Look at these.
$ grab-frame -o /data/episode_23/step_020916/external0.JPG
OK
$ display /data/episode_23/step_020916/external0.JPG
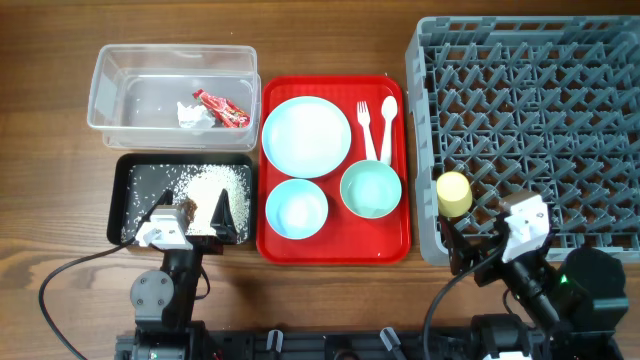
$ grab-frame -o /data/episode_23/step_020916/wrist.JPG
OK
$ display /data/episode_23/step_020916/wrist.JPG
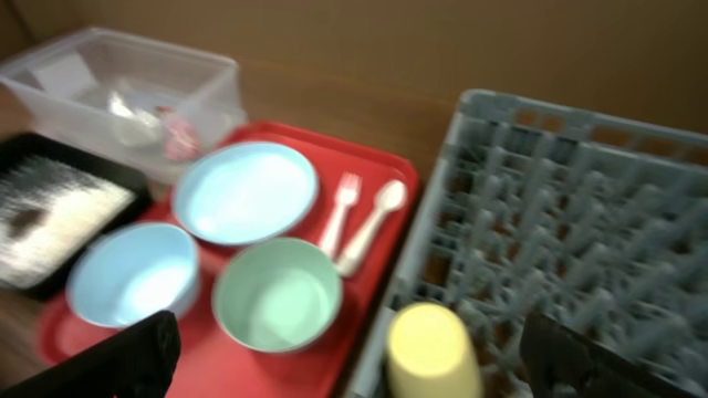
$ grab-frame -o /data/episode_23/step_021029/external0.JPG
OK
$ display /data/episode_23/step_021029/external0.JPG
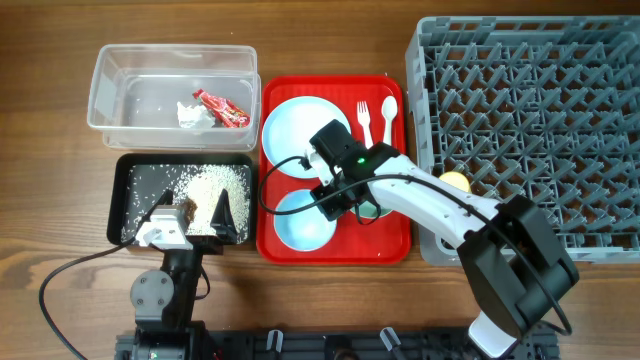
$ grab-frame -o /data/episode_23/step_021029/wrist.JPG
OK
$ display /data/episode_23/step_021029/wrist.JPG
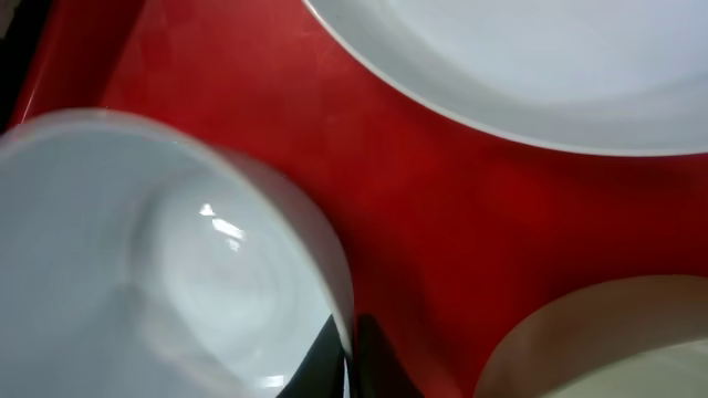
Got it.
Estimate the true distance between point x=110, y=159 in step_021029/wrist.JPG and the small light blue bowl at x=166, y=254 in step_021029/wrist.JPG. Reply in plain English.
I'd say 39 mm.
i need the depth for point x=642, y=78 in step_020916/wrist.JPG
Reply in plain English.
It's about 519 mm away.
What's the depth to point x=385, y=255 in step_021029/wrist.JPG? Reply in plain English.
The depth is 120 mm.
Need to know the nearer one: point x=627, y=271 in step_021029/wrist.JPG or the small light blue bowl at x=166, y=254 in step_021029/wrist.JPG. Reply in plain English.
Point x=627, y=271 in step_021029/wrist.JPG is closer to the camera.
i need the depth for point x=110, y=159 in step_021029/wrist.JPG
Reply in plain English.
Close to 113 mm.
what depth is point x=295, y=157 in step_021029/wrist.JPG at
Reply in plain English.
It's 120 mm away.
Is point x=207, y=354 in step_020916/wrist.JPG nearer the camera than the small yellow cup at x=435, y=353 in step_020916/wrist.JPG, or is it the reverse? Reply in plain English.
The nearer one is the small yellow cup at x=435, y=353 in step_020916/wrist.JPG.
